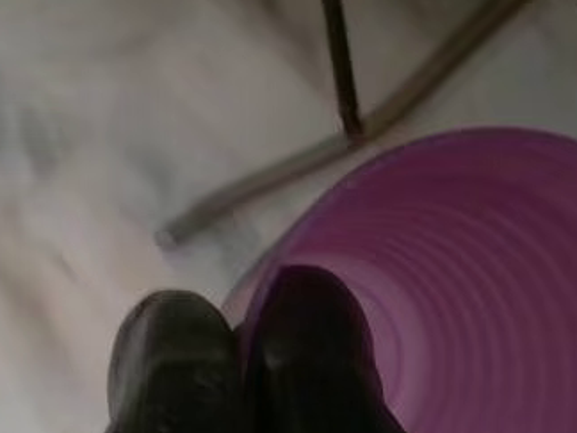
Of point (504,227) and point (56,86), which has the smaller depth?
point (504,227)
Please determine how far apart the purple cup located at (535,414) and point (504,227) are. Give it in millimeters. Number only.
38
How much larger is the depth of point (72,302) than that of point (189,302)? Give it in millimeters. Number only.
669
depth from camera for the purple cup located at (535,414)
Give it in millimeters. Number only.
146
